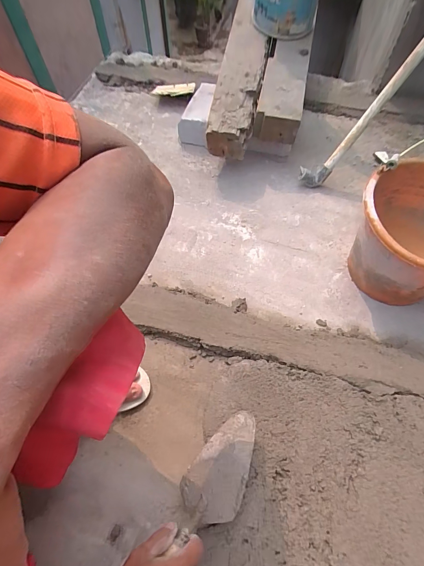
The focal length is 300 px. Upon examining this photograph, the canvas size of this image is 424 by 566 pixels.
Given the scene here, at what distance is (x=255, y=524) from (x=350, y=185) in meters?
0.854

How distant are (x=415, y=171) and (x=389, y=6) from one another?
1093 mm

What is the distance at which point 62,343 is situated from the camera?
146 millimetres

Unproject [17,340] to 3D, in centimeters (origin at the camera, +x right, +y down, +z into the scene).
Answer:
(-8.3, 2.6, 13.2)

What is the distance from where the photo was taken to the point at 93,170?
201 millimetres

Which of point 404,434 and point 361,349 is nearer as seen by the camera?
point 404,434

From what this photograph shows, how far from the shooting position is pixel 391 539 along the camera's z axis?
0.391m

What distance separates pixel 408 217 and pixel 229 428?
2.044 feet

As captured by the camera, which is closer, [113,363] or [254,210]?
[113,363]

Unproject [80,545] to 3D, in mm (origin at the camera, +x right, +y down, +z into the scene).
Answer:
(-195, 394, 424)

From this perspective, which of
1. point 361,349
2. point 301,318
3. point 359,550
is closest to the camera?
point 359,550

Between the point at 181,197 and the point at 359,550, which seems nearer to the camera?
the point at 359,550

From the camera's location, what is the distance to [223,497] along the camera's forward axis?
0.392 m

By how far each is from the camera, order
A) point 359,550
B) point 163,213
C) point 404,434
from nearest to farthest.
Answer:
point 163,213 → point 359,550 → point 404,434

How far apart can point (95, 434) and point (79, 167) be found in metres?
0.160

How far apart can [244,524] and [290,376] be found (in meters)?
0.242

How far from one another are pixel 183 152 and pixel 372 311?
27.82 inches

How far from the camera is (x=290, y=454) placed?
46.1cm

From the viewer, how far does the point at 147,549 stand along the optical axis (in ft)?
1.028

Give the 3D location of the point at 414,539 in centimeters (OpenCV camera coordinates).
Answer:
(30.0, 37.9, 38.9)

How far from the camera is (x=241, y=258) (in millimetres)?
730

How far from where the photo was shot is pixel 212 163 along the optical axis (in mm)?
929

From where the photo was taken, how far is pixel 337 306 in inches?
25.34
